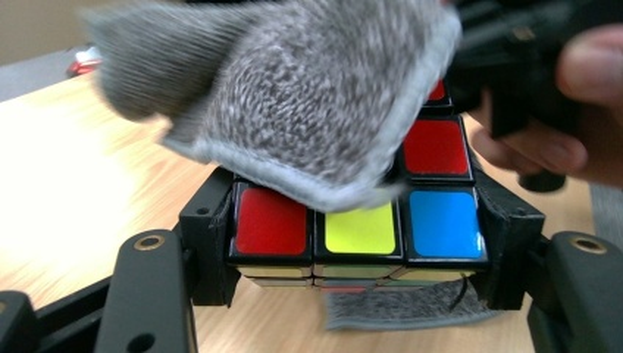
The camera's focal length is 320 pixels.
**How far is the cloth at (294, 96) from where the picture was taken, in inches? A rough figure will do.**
4 inches

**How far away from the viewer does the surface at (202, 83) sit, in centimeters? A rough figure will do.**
12 centimeters

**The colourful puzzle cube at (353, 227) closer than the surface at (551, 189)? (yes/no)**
Yes

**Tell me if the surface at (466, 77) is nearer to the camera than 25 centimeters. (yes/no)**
Yes

